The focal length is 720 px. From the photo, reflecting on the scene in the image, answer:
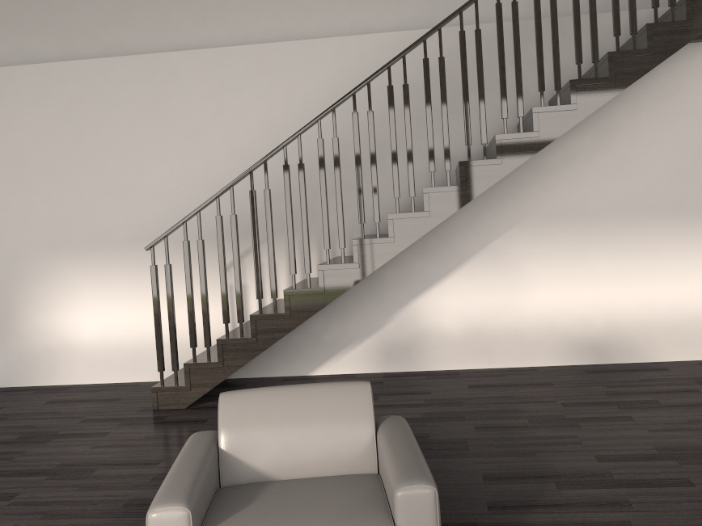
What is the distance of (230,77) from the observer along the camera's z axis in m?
6.41

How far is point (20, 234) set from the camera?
22.2 feet

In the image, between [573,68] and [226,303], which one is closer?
[226,303]

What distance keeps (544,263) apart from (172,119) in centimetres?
356

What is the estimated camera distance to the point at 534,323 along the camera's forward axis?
6237 mm

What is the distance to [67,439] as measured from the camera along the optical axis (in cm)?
502

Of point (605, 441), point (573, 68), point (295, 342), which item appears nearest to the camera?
point (605, 441)

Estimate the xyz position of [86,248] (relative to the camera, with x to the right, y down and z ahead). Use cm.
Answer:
(-245, -14, 669)

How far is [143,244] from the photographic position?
6620 millimetres

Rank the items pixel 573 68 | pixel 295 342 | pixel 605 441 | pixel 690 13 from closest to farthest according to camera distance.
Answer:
pixel 605 441, pixel 690 13, pixel 573 68, pixel 295 342

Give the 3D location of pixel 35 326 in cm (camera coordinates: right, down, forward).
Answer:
(-296, 60, 681)

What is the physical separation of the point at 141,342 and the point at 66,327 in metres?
0.74

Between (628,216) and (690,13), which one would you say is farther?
(628,216)

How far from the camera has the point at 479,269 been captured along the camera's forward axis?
626cm

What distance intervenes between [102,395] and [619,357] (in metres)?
4.47

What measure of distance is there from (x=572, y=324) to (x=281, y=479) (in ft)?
13.1

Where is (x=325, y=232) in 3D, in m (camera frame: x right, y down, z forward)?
(-0.19, -0.23, 5.41)

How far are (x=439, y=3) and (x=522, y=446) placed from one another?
4.68 meters

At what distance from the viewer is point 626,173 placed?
19.8ft

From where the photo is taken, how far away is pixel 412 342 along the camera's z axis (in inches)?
251

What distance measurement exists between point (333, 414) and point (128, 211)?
14.1ft

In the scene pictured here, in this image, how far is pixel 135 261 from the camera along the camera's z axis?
261 inches
